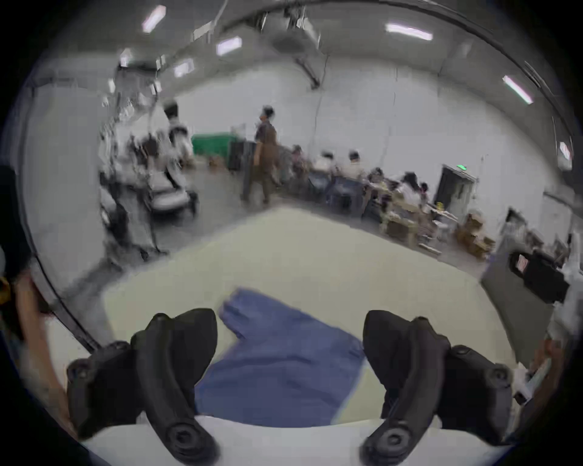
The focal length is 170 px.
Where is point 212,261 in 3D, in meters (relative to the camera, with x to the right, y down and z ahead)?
(-0.339, 0.118, 0.686)

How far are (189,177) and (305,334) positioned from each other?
5.793m

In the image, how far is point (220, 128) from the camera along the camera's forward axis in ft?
23.302

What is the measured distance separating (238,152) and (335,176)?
3.280 m

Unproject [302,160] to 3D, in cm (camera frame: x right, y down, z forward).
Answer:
(27.5, -186.5, 413.6)

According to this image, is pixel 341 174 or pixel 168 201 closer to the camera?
pixel 168 201

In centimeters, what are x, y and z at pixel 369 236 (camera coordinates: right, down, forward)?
(60.6, 2.2, 126.4)

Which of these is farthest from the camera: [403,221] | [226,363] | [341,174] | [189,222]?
[341,174]

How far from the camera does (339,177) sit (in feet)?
9.533

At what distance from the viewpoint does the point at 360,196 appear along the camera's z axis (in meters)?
3.462

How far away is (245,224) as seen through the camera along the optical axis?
107.2cm

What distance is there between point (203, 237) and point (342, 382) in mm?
1824

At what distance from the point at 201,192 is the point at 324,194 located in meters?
2.623

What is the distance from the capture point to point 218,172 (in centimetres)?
612.2

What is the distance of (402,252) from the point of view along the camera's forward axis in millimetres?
1114

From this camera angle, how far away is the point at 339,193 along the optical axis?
306.4 cm

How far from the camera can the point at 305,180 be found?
11.768 ft

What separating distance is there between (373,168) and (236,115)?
21.044 feet

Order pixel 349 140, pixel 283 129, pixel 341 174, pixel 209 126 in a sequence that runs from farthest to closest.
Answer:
1. pixel 209 126
2. pixel 283 129
3. pixel 349 140
4. pixel 341 174

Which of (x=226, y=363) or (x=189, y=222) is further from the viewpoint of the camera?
(x=189, y=222)

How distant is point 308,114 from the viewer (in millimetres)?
5326

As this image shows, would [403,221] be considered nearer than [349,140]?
Yes

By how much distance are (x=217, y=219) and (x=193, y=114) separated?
347.20 inches
